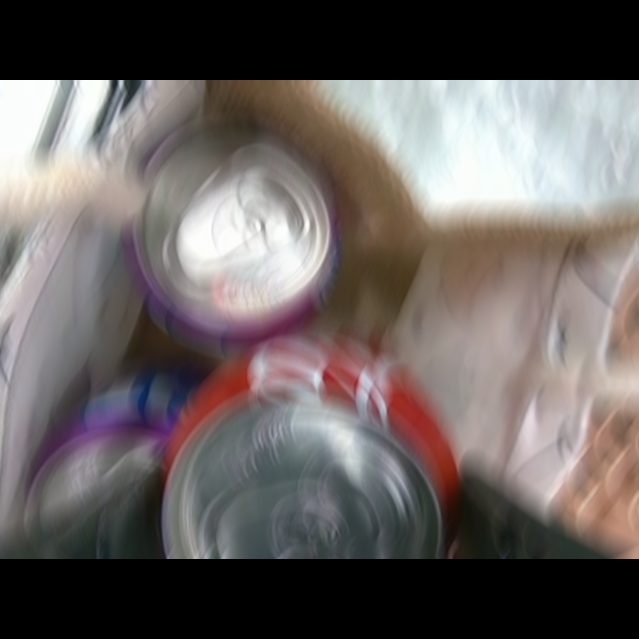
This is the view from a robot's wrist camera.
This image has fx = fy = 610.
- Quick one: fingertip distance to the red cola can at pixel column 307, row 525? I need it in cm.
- Approx. 3.8 cm
